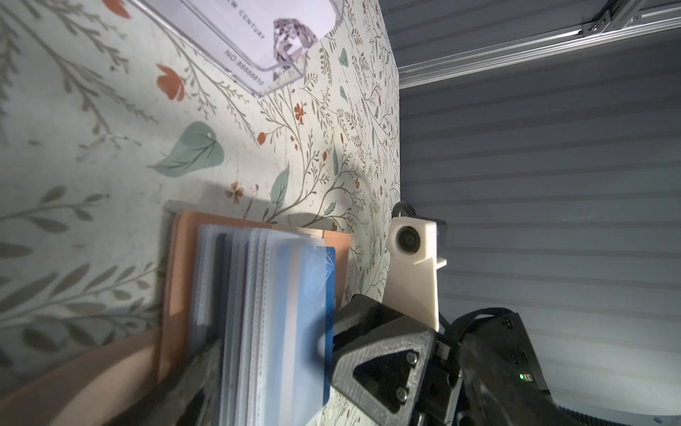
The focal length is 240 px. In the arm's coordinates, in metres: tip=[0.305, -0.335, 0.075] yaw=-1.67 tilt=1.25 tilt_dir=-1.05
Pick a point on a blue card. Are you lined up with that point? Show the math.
Blue card: at (313, 295)
Where the gripper would land if it went straight down: (279, 341)
Gap right in the picture ≈ 0.026 m
Gap up in the picture ≈ 0.014 m
Picture right, in the arm's axes = (cos(yaw), sin(yaw)) = (cos(-1.67), sin(-1.67)) = (-0.099, -0.995)
Picture up, in the arm's axes = (-sin(yaw), cos(yaw)) = (0.995, -0.099)
Move = gap right * picture right + gap up * picture up = 0.026 * (-0.099, -0.995) + 0.014 * (0.995, -0.099) = (0.011, -0.027) m
New position = tip + move = (0.305, -0.335) + (0.011, -0.027) = (0.316, -0.362) m
Length of the move = sqrt(0.011^2 + (-0.027)^2) = 0.029 m
Lined up (within 0.02 m)? 0.029 >= 0.02, so no
